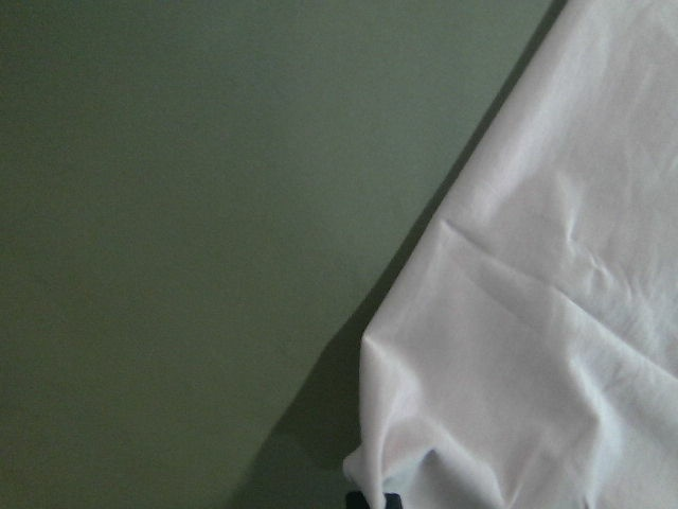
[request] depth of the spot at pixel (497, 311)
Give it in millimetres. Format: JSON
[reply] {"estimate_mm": 187}
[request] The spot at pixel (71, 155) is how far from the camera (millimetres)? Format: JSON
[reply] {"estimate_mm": 174}
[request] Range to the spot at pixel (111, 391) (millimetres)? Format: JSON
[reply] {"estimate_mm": 172}
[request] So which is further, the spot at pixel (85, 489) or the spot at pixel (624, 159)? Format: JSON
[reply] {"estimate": "spot at pixel (624, 159)"}
